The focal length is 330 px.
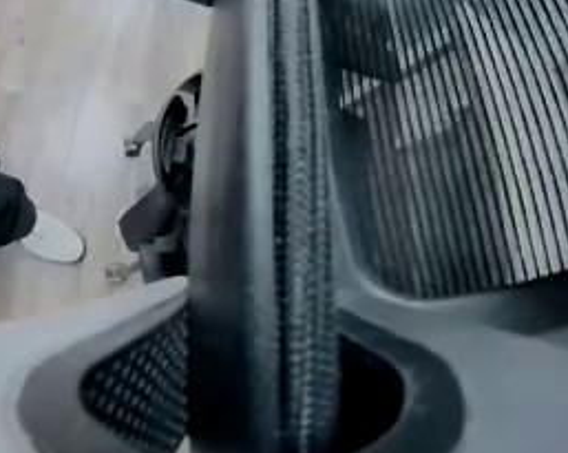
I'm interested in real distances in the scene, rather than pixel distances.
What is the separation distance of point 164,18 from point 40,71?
0.495 meters

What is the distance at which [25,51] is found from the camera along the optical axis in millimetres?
796

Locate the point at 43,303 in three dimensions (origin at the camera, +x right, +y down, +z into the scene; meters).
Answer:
(-0.648, 0.252, 0.828)

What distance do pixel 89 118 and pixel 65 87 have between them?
135 mm

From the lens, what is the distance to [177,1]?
1050mm

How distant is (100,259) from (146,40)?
29.89 inches

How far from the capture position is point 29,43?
0.801m

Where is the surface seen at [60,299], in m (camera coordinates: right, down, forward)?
(-0.606, 0.236, 0.851)

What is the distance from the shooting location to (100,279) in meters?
0.908

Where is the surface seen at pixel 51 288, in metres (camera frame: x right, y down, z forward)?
(-0.631, 0.207, 0.842)

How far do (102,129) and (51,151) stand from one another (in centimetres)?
17.0

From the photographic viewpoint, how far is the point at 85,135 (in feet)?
2.951

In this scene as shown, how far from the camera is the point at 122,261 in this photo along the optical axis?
3.085ft

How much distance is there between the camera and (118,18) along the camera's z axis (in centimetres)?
94.2

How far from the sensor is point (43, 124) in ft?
2.745

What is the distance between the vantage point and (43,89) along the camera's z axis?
2.731 feet
